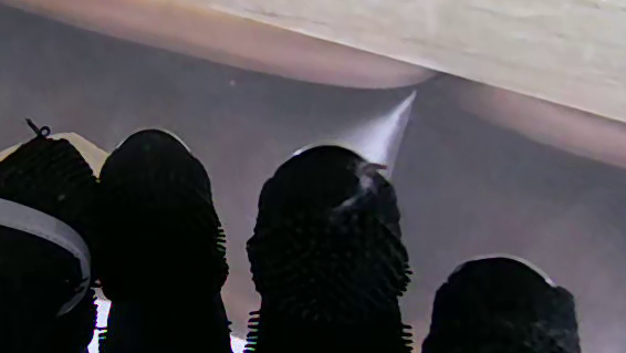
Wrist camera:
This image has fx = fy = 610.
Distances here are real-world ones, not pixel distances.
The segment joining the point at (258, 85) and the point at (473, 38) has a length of 0.149m.
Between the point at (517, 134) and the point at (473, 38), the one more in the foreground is the point at (473, 38).
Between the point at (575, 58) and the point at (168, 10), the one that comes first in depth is the point at (575, 58).
